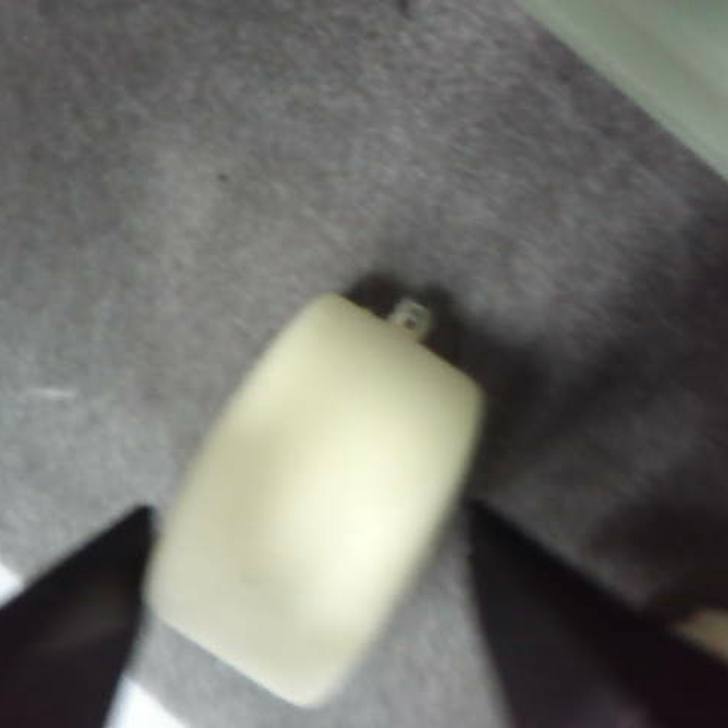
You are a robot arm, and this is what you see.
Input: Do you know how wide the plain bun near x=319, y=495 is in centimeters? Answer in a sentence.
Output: My estimate is 3.5 cm.
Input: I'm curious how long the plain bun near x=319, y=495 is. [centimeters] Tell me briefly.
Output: Best guess, 6.3 cm.
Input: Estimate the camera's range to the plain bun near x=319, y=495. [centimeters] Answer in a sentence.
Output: It's about 9.2 cm away.
